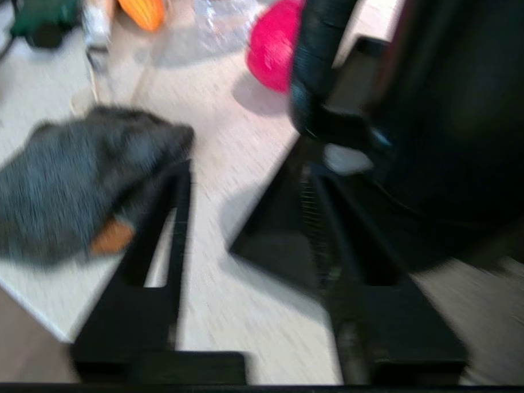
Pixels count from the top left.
<question>I want to know how far the red ball is from the camera. In cm, please.</question>
<answer>The camera is 29.2 cm from the red ball.</answer>
<question>What is the longest measurement of the grey cloth, in cm?</question>
<answer>I'd put the grey cloth at 16.1 cm.</answer>
